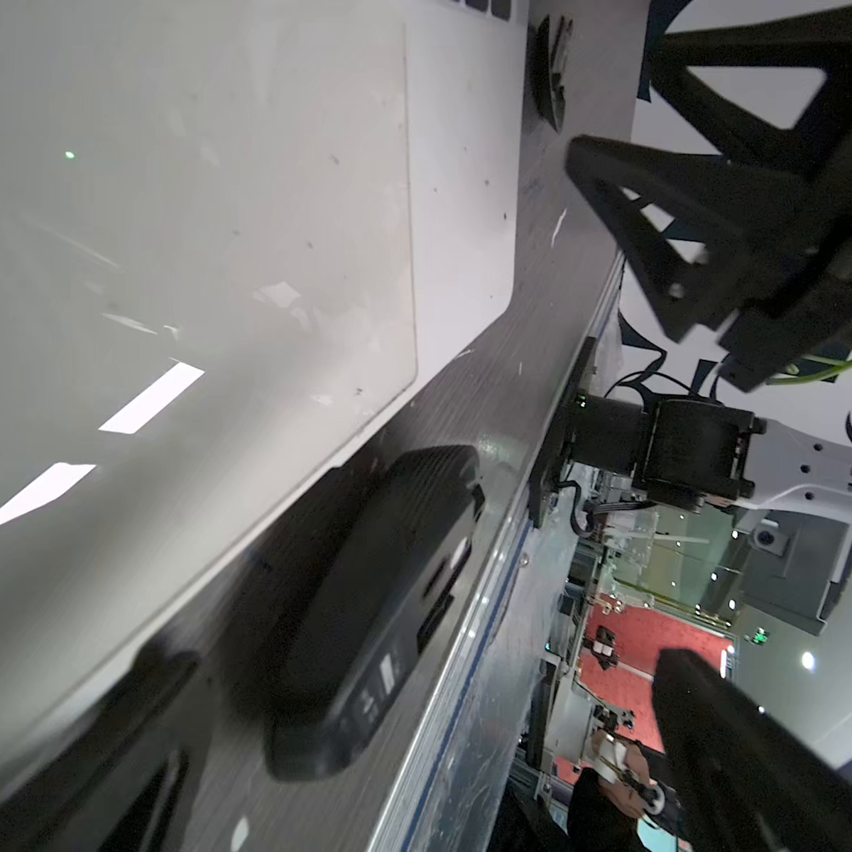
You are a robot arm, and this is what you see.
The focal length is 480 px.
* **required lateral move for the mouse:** left
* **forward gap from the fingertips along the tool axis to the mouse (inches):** 0.8
